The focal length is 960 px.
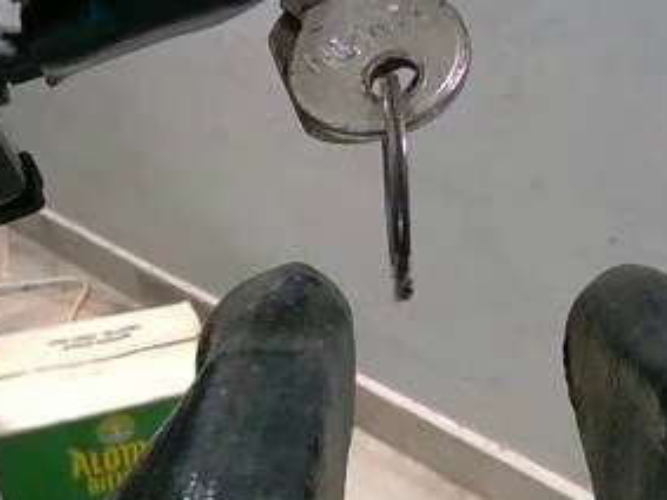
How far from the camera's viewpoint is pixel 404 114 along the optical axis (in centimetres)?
11.0

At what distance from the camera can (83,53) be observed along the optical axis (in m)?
0.128

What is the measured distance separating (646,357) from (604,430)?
0.047ft

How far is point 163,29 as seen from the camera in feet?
0.420

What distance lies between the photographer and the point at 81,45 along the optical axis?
0.416 feet

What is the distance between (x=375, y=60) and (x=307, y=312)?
3.2 centimetres

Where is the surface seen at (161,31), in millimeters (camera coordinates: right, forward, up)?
(-22, 129, 29)

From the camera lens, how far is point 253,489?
6.3cm

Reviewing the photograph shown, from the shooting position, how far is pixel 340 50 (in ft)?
0.358

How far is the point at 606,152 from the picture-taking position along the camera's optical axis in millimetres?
849

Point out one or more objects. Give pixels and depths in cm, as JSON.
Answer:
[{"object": "key", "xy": [368, 50], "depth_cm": 11.1}]

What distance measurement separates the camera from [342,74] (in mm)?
109

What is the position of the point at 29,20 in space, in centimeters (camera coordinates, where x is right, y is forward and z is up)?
(-3.9, 12.6, 2.9)
